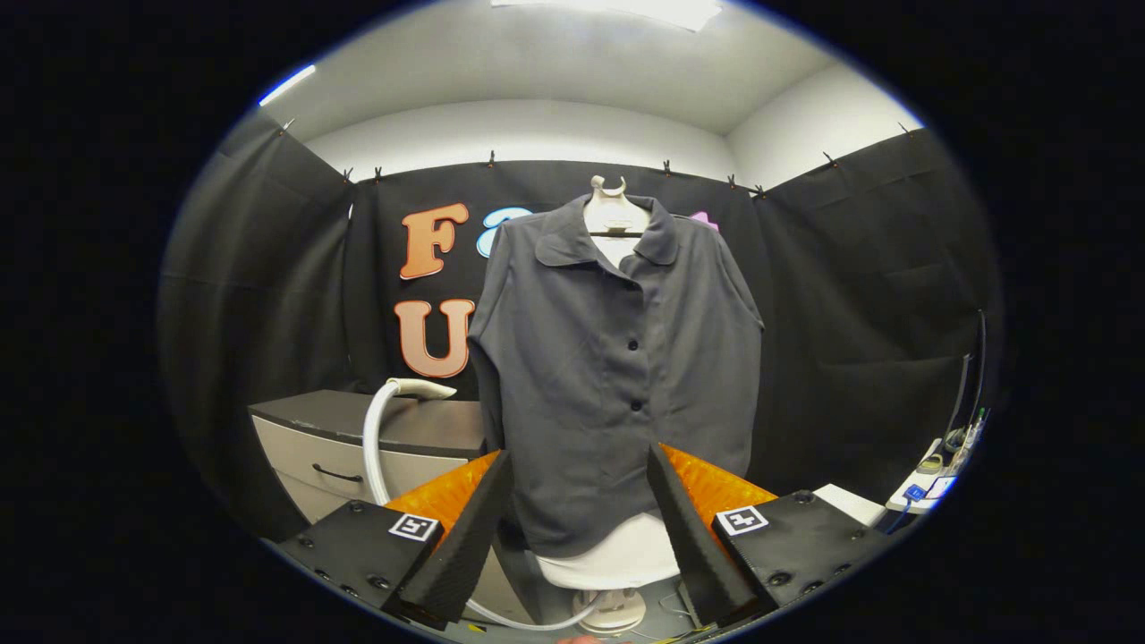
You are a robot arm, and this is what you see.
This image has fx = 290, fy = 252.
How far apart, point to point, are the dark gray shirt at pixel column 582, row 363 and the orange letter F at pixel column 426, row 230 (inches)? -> 37.5 inches.
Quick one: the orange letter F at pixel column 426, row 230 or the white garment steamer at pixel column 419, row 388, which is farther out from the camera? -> The orange letter F.
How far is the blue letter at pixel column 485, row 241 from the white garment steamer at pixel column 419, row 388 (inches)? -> 26.8 inches.
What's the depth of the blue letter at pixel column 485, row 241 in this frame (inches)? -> 38.9 inches.
